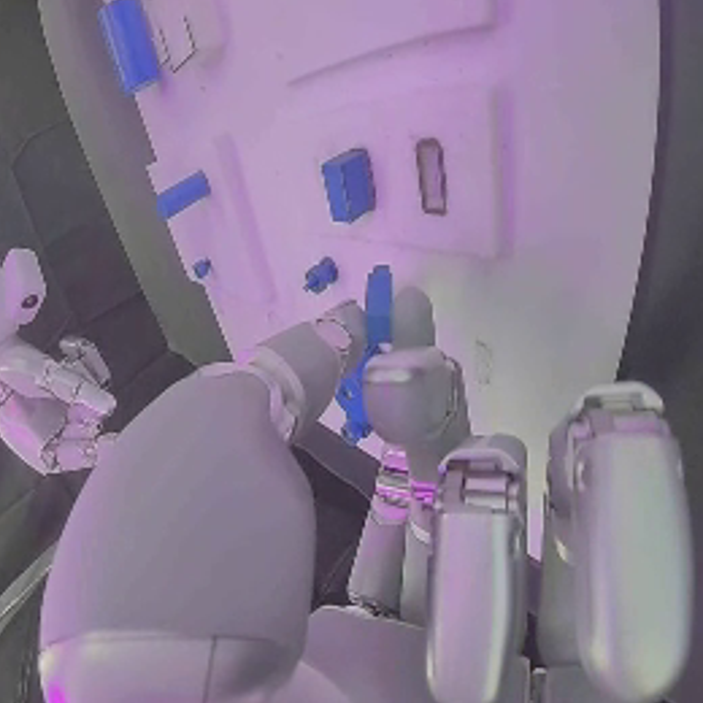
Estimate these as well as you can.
Input: How far from the camera would you say the spot at pixel (320, 39) is? I need it in m. Digits only.
Output: 0.135
Input: Camera distance of the spot at pixel (177, 314)? I need it in m. Digits only.
Output: 0.559
Input: From the spot at pixel (128, 293), how far is the spot at pixel (17, 555)? I need it in m. Digits only.
Output: 0.812
Input: Report the depth value at the spot at pixel (571, 377). I need it in m. Digits only.
Output: 0.136
Input: Tell me if the spot at pixel (409, 168) is farther away than the spot at pixel (17, 555).
Output: no
